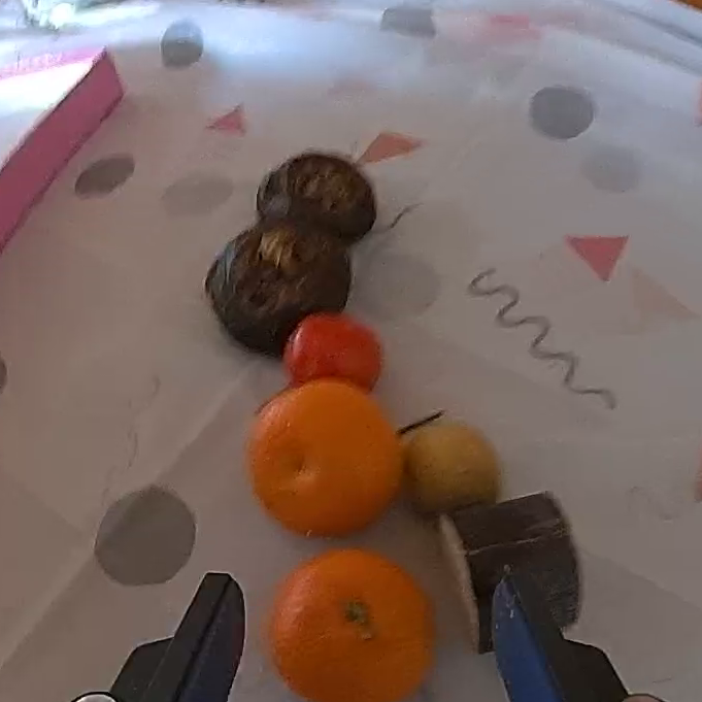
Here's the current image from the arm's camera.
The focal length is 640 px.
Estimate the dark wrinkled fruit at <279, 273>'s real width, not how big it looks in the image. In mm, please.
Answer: 48 millimetres
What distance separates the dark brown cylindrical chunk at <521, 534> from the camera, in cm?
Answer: 14.1 centimetres
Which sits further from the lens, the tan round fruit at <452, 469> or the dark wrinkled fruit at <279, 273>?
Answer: The dark wrinkled fruit
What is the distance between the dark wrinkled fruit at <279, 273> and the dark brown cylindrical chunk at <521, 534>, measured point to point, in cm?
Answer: 11.3 centimetres
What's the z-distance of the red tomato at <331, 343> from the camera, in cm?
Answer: 18.6 centimetres
